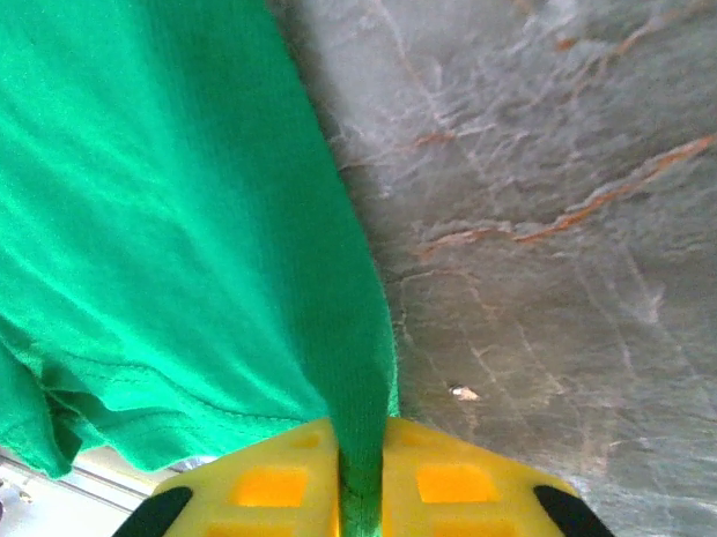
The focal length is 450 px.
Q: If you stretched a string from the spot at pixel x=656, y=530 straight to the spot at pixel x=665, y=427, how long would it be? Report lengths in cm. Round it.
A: 3
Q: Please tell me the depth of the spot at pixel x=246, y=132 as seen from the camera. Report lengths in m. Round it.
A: 0.06
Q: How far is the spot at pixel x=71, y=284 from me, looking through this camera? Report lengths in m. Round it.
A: 0.11
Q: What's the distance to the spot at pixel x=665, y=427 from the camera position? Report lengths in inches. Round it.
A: 3
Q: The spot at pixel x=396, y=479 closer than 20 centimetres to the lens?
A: Yep.
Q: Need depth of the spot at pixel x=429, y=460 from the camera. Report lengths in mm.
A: 72
